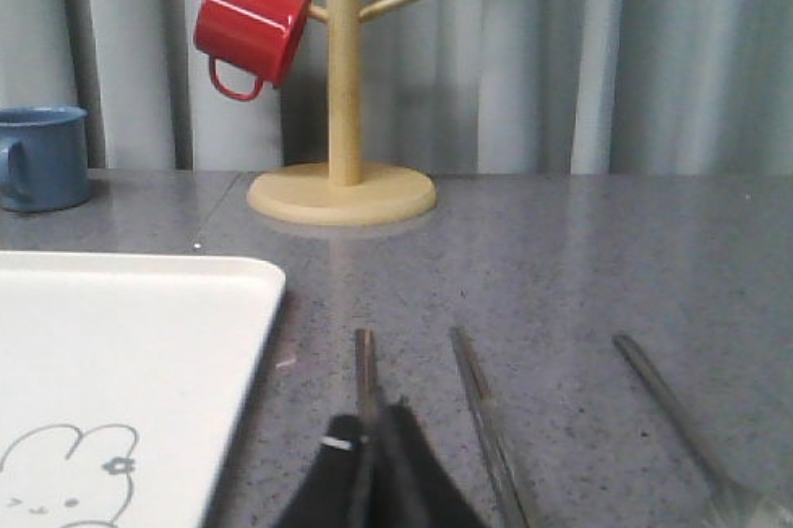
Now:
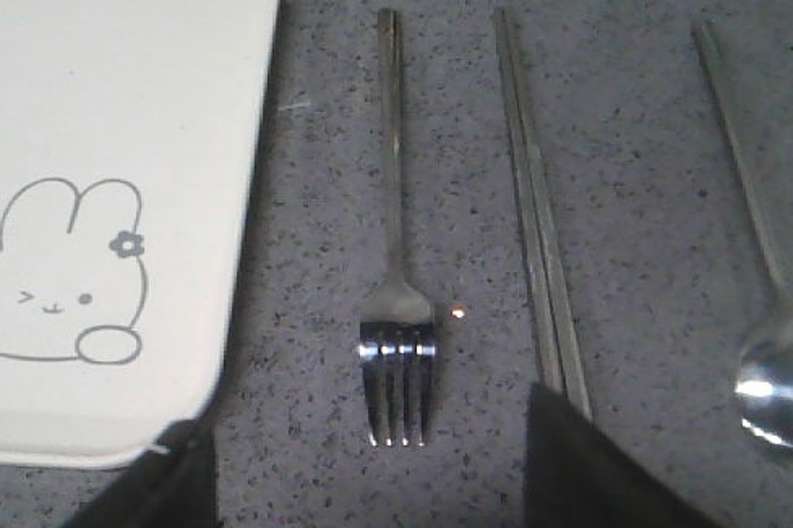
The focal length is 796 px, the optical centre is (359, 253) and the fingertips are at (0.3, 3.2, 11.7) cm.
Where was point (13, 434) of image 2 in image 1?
out of view
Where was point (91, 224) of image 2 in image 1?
[89, 453]
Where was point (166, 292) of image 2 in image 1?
[149, 496]
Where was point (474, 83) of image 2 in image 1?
[435, 369]
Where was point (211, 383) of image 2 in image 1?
out of view
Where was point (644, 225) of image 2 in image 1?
[597, 454]
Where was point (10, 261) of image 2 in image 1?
[7, 478]
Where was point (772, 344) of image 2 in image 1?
out of view
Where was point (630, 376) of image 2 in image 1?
out of view
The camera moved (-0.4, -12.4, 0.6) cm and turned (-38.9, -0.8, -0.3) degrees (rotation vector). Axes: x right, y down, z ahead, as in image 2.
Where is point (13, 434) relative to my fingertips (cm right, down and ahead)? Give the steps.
Match in image 1: out of view, so can't triangulate
Depth by eye ≈ 24.3 cm
Right of the camera = (x - centre x) * depth / focal length = (13 - 359) * 24.3 / 796 = -10.6 cm
Down from the camera = (y - centre y) * depth / focal length = (434 - 253) * 24.3 / 796 = 5.5 cm
Offset = (right, down, depth) - fingertips = (-10.6, 5.5, 24.3) - (0.3, 3.2, 11.7) = (-10.9, 2.3, 12.6) cm
Between the fingers? no
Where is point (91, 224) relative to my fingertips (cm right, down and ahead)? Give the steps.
Match in image 1: (89, 453)
Lens distortion: small
With the camera's turn undone = (89, 453) rotated by (38.9, 0.8, 0.3) degrees = (84, -116)
Shift in y = -116 - 224 = -340 px
Pixels from centre = -116 - 253 = -369 px
Depth = (focal length * move down - pixels from centre * move ahead) / shift = (796 * (-12.4) - (-369) * 0.6) / (-340) = (-9870.4 - (-221.4)) / (-340) = -9649 / (-340) = 28.4 cm
Right of the camera = (x - centre x) * depth / focal length = (91 - 359) * 28.4 / 796 = -9.6 cm
Down from the camera = (y - centre y) * depth / focal length = (224 - 253) * 28.4 / 796 = -1.0 cm
Offset = (right, down, depth) - fingertips = (-9.6, -1.0, 28.4) - (0.3, 3.2, 11.7) = (-9.9, -4.2, 16.7) cm
Between the fingers? no
